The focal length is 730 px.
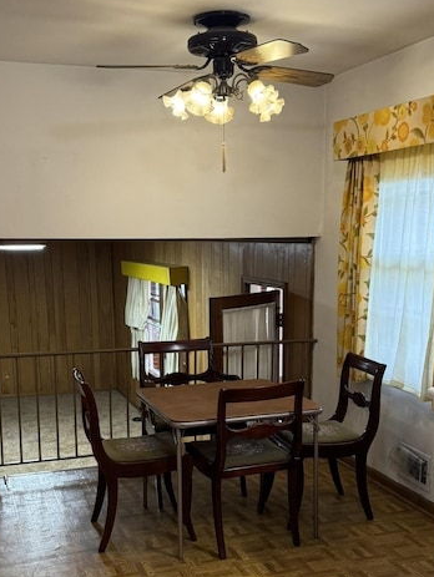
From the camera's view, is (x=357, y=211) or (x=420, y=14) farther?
(x=357, y=211)

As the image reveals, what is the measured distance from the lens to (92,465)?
5251mm

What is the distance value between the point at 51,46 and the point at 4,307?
238 inches

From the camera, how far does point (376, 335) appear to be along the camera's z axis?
14.7ft

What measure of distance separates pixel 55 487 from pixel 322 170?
9.22ft

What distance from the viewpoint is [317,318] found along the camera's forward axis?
526cm

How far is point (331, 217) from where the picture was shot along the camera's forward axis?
510cm

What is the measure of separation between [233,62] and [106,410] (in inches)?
247

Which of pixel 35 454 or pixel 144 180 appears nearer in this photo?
pixel 144 180

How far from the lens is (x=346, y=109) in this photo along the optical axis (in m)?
4.92

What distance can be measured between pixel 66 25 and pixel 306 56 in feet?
4.93

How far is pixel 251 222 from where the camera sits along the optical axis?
16.5 ft

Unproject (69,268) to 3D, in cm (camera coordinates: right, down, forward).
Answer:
(-201, -25, 1003)

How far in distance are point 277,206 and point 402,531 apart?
2340mm

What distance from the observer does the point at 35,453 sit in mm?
7139

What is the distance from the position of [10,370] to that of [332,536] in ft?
23.1

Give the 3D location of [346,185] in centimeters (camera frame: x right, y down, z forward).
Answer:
(83, -65, 478)

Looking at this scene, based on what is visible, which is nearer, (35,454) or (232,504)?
(232,504)

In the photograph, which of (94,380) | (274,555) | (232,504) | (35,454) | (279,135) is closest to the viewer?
(274,555)

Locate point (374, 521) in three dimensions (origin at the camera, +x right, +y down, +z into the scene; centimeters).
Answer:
(89, 131, 396)

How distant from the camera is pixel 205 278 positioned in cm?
712

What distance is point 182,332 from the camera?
7.65 metres

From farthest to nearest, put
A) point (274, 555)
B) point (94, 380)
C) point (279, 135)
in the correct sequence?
1. point (94, 380)
2. point (279, 135)
3. point (274, 555)
